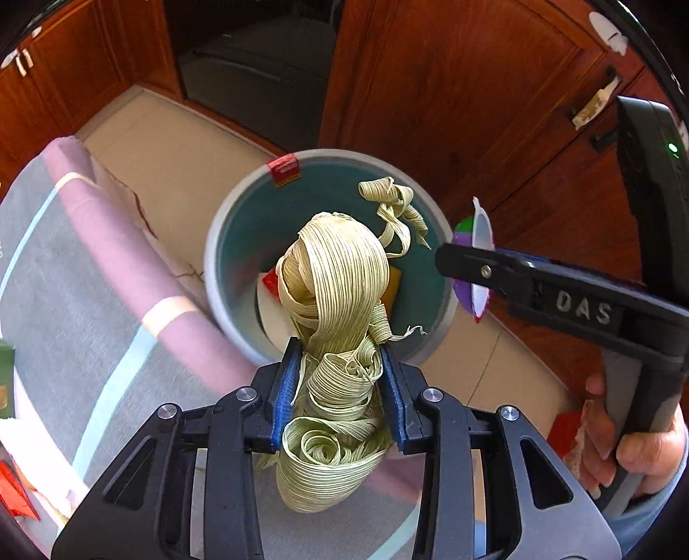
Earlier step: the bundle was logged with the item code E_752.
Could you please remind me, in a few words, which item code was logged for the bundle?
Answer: Item code E_752
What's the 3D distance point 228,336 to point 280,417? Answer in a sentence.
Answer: Between point 228,336 and point 280,417, the distance is 13.0 cm.
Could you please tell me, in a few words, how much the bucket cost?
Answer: Sorry, the photo can't show that.
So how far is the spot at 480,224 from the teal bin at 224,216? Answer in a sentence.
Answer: The teal bin at 224,216 lies at a distance from the spot at 480,224 of about 20.2 cm.
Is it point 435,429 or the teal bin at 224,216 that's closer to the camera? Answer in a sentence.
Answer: Between point 435,429 and the teal bin at 224,216, the lens is nearest to point 435,429.
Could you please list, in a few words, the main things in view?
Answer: Gripper, pale ribbon-like bundle, bucket, striped fabric, wooden cabinets, hand
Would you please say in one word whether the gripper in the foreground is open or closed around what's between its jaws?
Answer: Closed
